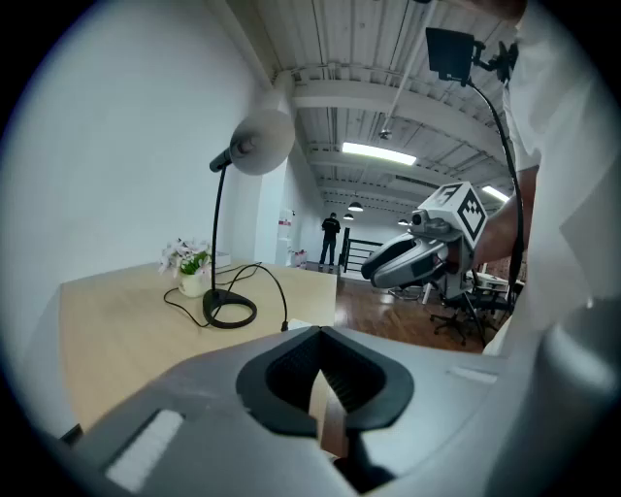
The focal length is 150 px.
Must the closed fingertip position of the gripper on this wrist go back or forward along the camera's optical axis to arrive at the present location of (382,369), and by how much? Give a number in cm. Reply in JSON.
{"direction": "back", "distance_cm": 6.0}

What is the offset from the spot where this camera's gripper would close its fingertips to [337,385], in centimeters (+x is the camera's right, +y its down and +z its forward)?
(0.9, 3.9, -3.1)

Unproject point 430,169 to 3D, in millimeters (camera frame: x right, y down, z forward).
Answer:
(2588, -1791, 2465)

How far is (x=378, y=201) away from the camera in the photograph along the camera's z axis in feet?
12.748

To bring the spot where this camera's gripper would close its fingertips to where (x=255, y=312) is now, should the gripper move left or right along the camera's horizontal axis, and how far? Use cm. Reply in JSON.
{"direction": "left", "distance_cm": 16.8}

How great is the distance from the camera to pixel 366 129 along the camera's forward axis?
6.444ft

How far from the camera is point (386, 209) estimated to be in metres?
3.870

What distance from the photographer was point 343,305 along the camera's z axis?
1.954m

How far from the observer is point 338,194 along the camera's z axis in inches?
159.42

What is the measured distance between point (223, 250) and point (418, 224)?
1344 millimetres

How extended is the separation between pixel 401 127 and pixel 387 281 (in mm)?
2817

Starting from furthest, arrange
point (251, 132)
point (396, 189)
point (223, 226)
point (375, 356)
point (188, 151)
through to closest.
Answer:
point (396, 189) → point (223, 226) → point (188, 151) → point (251, 132) → point (375, 356)

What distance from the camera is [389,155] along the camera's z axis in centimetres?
178.0

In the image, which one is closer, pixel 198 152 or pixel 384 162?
pixel 198 152

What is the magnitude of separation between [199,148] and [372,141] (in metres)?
2.715

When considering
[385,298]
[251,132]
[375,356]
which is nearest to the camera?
[375,356]

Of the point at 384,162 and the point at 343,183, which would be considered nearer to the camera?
the point at 384,162

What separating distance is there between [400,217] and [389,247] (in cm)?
443.8

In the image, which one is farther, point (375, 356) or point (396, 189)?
point (396, 189)

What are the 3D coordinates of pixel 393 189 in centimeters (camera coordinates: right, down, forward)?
(222.8, -168.2, 357.4)

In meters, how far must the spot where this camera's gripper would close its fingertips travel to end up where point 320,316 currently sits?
0.339

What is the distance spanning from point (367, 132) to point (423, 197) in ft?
8.818

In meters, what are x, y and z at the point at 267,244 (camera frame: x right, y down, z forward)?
(-0.459, -0.067, 1.454)

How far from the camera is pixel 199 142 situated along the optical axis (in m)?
0.691

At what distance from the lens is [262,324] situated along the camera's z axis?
343 mm

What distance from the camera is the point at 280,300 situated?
48.5 cm

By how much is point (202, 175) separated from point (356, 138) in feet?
8.613
